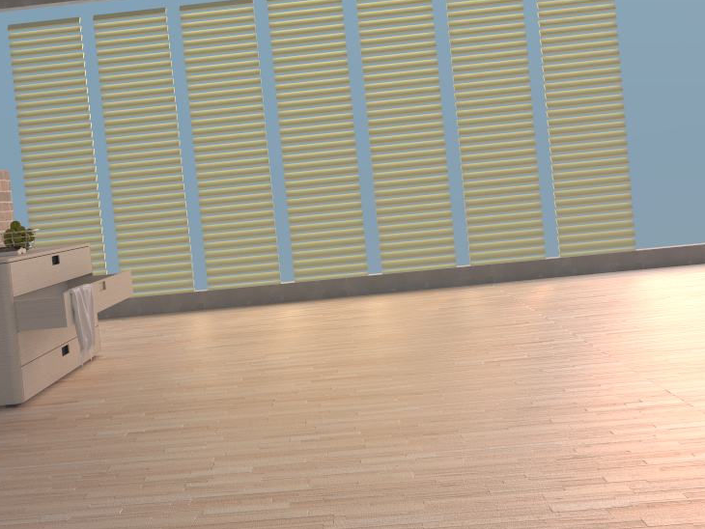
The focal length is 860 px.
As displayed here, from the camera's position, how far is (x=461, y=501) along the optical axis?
204cm

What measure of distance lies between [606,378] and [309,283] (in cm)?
334

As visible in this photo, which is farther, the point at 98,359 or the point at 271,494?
the point at 98,359

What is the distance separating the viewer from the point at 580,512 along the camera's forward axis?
1.93 m

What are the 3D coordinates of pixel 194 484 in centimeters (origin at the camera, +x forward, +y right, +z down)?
(232, -43, 59)

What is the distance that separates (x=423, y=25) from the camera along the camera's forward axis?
6.11 meters

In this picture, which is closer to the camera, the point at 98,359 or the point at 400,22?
the point at 98,359

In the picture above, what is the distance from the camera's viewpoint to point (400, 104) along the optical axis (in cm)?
614

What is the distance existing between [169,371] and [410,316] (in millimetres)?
1593

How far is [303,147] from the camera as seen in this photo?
617 centimetres

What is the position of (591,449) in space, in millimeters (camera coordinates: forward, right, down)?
(2347, 633, 490)

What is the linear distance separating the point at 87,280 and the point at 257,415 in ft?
6.37

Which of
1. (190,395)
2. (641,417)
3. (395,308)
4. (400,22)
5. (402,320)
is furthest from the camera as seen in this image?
(400,22)

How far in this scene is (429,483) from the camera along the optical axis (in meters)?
2.18

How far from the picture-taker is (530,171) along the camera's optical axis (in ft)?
20.3

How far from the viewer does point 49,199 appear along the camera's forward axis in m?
6.18

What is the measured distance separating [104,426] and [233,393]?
546 mm

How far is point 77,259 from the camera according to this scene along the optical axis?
14.2 feet

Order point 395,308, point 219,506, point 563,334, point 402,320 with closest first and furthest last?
point 219,506 → point 563,334 → point 402,320 → point 395,308

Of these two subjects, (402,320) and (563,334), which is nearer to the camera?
(563,334)

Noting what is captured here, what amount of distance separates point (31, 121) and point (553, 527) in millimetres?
5349

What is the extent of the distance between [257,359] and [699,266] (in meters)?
3.52

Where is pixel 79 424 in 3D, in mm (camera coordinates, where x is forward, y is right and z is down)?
(3097, -995, 583)
